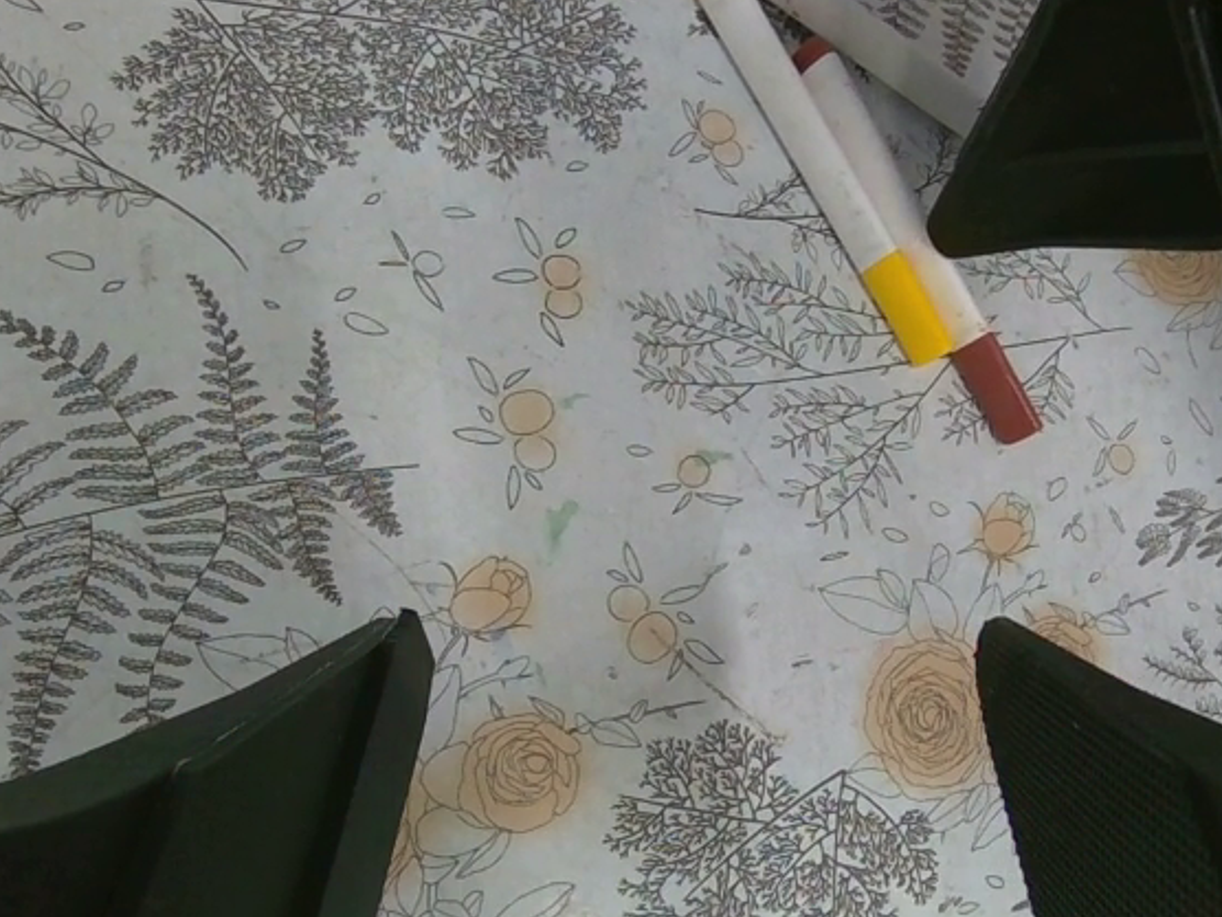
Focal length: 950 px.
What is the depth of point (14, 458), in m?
0.190
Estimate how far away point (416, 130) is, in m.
0.226
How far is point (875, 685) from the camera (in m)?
0.243
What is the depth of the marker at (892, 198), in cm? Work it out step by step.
Physical size ≈ 12.4 cm
Edge pixels: (808, 43), (1023, 439)
Size in pixels = √((1023 − 808)² + (439 − 43)²) = 451 px
Depth = focal length × physical size ÷ size in pixels = 950 × 12.4 ÷ 451 = 26.1 cm
